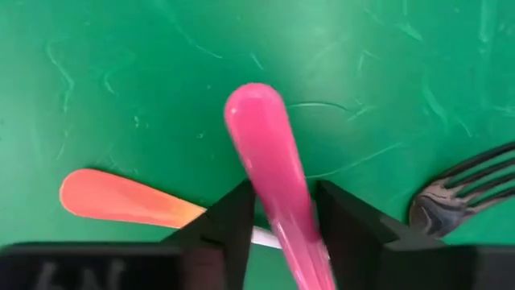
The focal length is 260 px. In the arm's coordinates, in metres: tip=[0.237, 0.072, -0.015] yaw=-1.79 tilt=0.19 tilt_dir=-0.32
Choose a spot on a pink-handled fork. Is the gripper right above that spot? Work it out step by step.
Pink-handled fork: at (273, 174)
Where the gripper would land: (288, 191)
Gap right in the picture ≈ -0.007 m
Gap up in the picture ≈ 0.013 m
Picture right, in the arm's axes = (cos(yaw), sin(yaw)) = (cos(-1.79), sin(-1.79)) = (-0.217, -0.976)
Picture up, in the arm's axes = (-sin(yaw), cos(yaw)) = (0.976, -0.217)
Move = gap right · picture right + gap up · picture up = -0.007 · (-0.217, -0.976) + 0.013 · (0.976, -0.217) = (0.014, 0.004) m
New position = tip + move = (0.237, 0.072) + (0.014, 0.004) = (0.251, 0.076) m
Length of the move = √(0.014² + 0.004²) = 0.015 m
Lined up (within 0.02 m)? 0.015 < 0.02, so yes
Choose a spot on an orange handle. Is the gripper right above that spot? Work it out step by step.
Orange handle: at (121, 200)
Where the gripper would land: (288, 191)
Gap right in the picture ≈ -0.063 m
Gap up in the picture ≈ 0.001 m
Picture right, in the arm's axes = (cos(yaw), sin(yaw)) = (cos(-1.79), sin(-1.79)) = (-0.217, -0.976)
Picture up, in the arm's axes = (-sin(yaw), cos(yaw)) = (0.976, -0.217)
Move = gap right · picture right + gap up · picture up = -0.063 · (-0.217, -0.976) + 0.001 · (0.976, -0.217) = (0.015, 0.061) m
New position = tip + move = (0.237, 0.072) + (0.015, 0.061) = (0.252, 0.133) m
Length of the move = √(0.015² + 0.061²) = 0.063 m
Lined up (within 0.02 m)? 0.063 ≥ 0.02, so no
